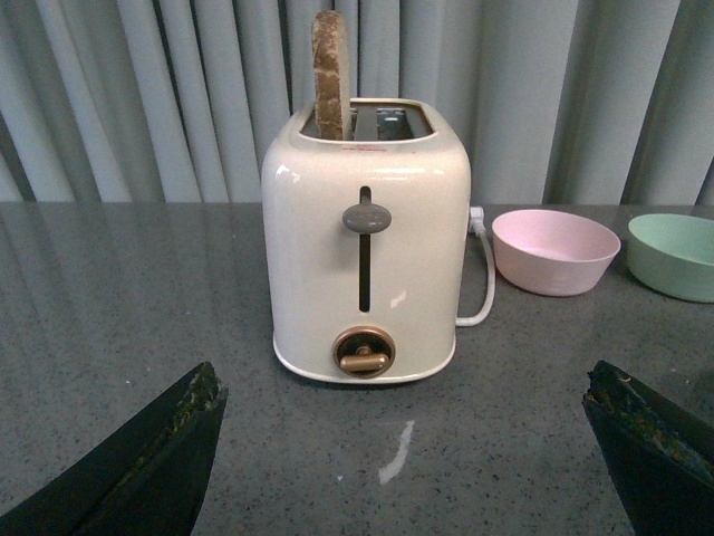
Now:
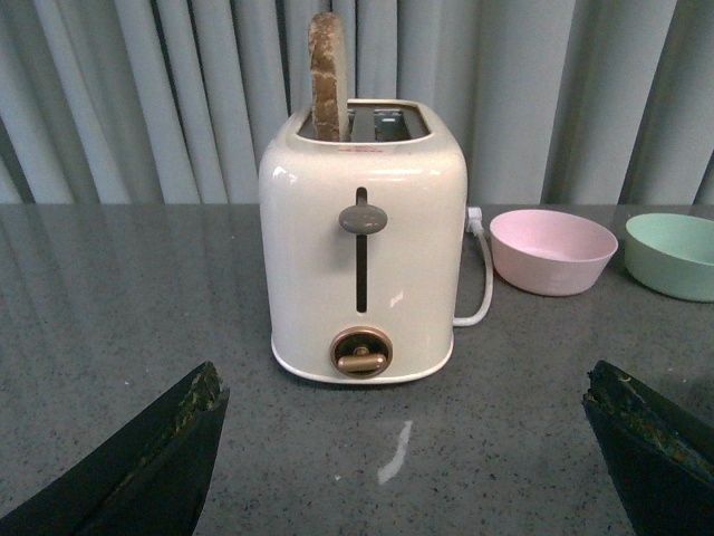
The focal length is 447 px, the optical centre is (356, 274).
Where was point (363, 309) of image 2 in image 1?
[366, 309]
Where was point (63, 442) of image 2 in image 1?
[64, 441]
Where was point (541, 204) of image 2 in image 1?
[543, 204]
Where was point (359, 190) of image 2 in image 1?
[363, 189]
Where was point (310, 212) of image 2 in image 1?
[314, 211]
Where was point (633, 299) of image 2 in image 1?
[635, 300]
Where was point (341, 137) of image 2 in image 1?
[344, 136]
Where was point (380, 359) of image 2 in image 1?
[383, 358]
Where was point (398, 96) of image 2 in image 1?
[400, 95]
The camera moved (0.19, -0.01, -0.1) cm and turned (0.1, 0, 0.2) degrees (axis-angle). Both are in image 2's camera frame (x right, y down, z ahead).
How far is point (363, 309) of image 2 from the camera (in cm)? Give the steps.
In image 1: (366, 309)
Lens distortion: small
With the camera's turn undone = (366, 309) rotated by (-0.1, 0, -0.2) degrees = (366, 310)
Shift in x = 366 − 363 = 3 px, too small to triangulate
Depth ≈ 26.8 cm
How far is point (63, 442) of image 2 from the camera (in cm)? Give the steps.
In image 1: (64, 441)
Lens distortion: small
With the camera's turn undone = (64, 441) rotated by (-0.1, 0, -0.2) degrees = (64, 443)
Shift in x = 64 − 63 = 1 px, too small to triangulate
Depth ≈ 27.2 cm
